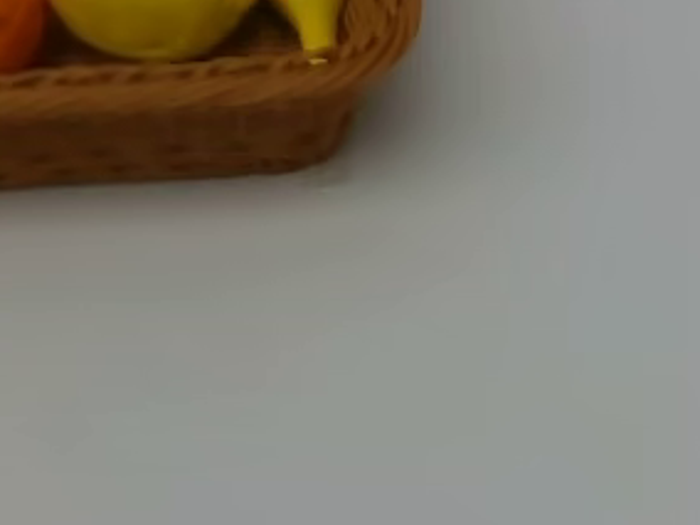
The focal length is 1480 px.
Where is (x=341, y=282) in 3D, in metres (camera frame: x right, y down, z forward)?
(-0.003, 0.007, 0.516)

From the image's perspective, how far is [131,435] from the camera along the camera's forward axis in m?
0.475

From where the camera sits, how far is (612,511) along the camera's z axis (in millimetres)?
440

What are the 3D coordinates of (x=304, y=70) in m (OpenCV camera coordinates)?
(-0.015, -0.064, 0.498)

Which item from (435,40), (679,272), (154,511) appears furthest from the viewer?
(435,40)

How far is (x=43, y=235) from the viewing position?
544mm

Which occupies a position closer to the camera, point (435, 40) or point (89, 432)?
point (89, 432)

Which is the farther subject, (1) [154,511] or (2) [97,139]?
(2) [97,139]

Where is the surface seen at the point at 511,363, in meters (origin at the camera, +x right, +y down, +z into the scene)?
(0.053, 0.033, 0.484)

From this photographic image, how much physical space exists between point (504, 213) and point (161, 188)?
12.9 cm

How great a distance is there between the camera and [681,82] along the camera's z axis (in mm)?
578

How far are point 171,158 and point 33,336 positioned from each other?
8.4cm

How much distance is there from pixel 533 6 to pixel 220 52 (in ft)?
0.434

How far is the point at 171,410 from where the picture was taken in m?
0.481

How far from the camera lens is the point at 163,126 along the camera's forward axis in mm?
518

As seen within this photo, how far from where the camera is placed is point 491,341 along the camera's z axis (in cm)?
49.2

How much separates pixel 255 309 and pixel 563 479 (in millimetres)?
125

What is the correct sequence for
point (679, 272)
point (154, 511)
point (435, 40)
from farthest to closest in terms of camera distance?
point (435, 40) → point (679, 272) → point (154, 511)

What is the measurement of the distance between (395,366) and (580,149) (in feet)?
0.408

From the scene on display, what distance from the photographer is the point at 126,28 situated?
1.811 ft

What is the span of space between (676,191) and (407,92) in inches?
4.51

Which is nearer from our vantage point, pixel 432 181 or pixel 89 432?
pixel 89 432

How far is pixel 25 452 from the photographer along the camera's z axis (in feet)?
1.553
